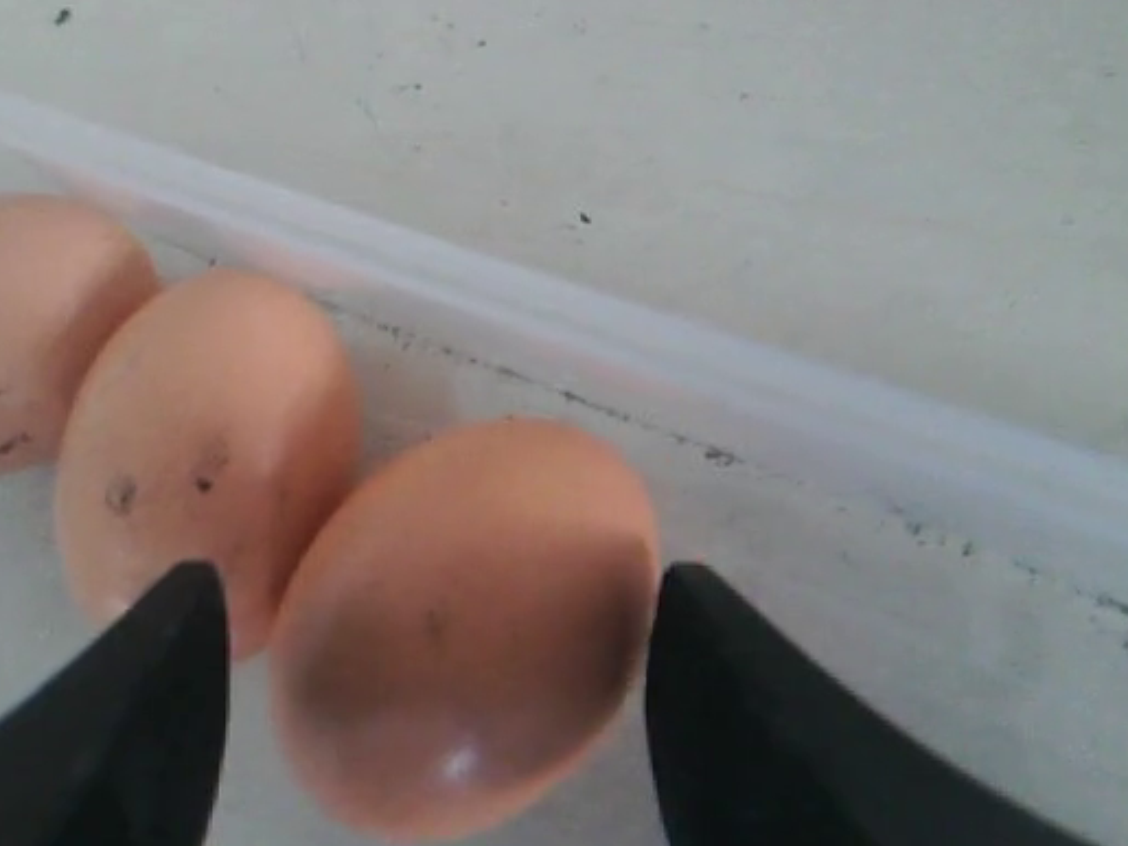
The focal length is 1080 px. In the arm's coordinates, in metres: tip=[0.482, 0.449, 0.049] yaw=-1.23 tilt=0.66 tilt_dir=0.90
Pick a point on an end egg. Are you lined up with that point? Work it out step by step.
End egg: at (463, 627)
Where the gripper would land if it went straight down: (442, 638)
Offset right in the image ≈ 0.005 m
Offset up in the image ≈ 0.001 m
Image right, in the arm's axes = (cos(yaw), sin(yaw)) = (cos(-1.23), sin(-1.23)) = (0.334, -0.942)
Image up, in the arm's axes = (-sin(yaw), cos(yaw)) = (0.942, 0.334)
Move = offset right × image right + offset up × image up = 0.005 × (0.334, -0.942) + 0.001 × (0.942, 0.334) = (0.003, -0.004) m
Target = tip + move = (0.482, 0.449) + (0.003, -0.004) = (0.485, 0.445) m
Length of the move = √(0.003² + (-0.004)²) = 0.005 m
Lined up (within 0.02 m)? 0.005 < 0.02, so yes
